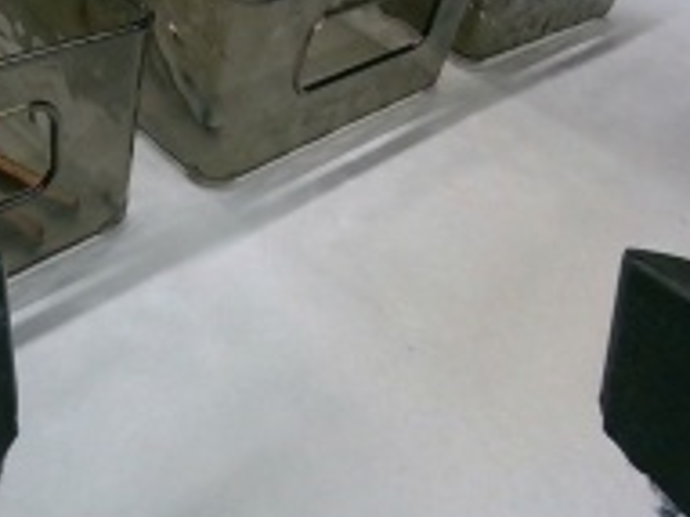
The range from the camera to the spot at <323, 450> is 8.5 inches.
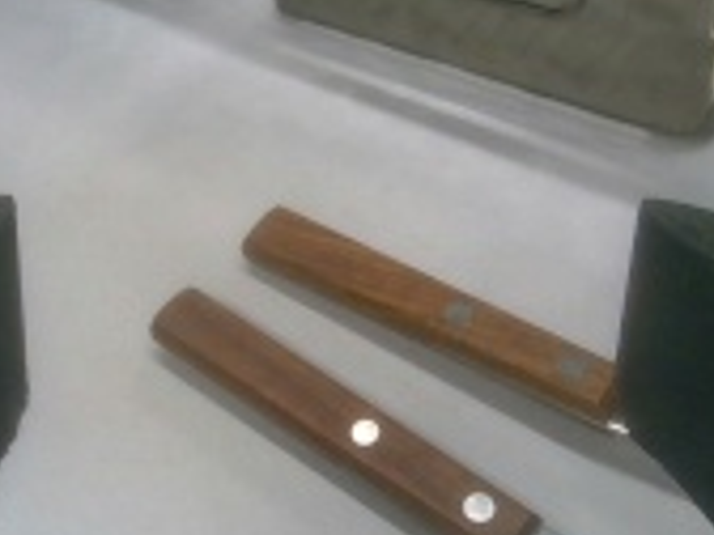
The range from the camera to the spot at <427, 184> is 9.9 inches.
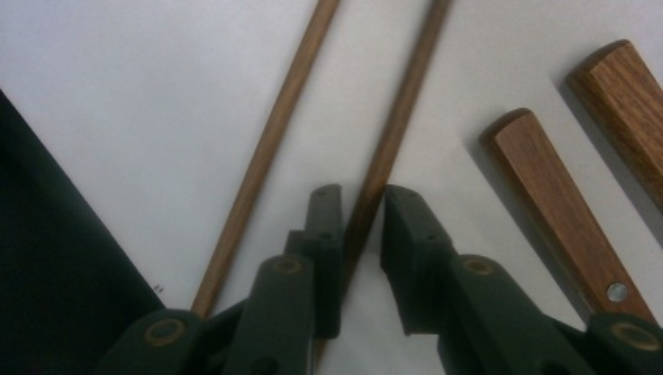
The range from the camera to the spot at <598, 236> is 3.9 inches.
